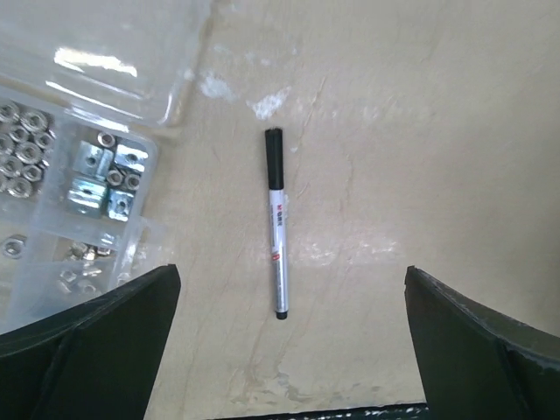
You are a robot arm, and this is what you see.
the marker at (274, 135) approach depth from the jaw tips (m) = 0.13
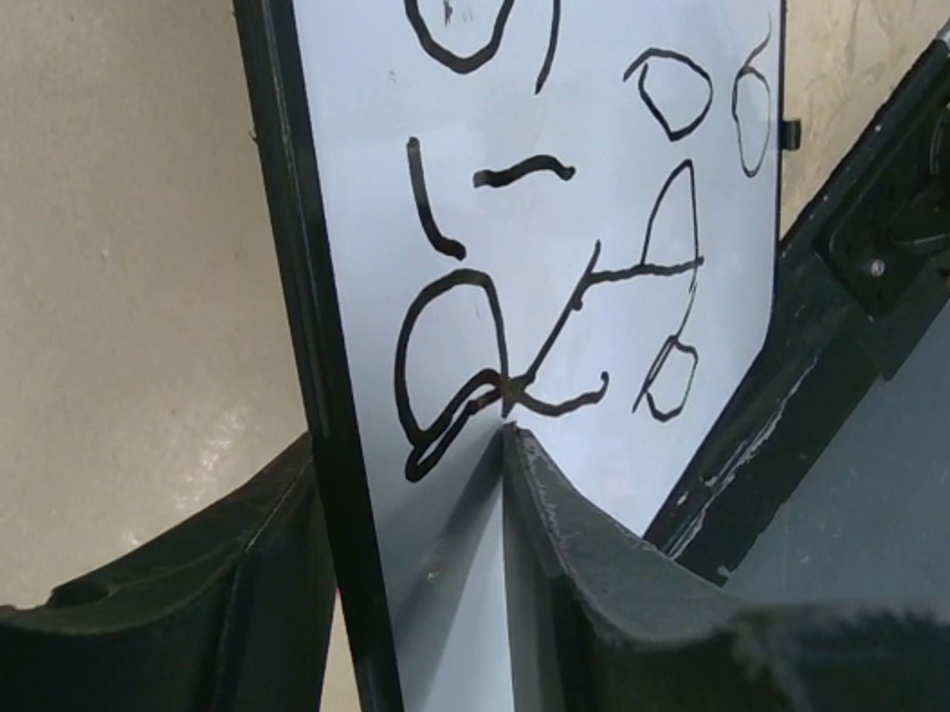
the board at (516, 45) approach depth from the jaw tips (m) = 0.05
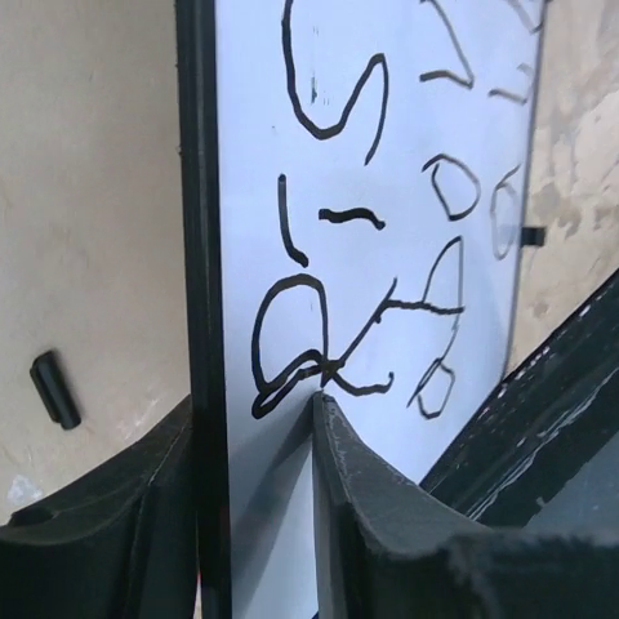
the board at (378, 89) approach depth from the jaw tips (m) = 0.07
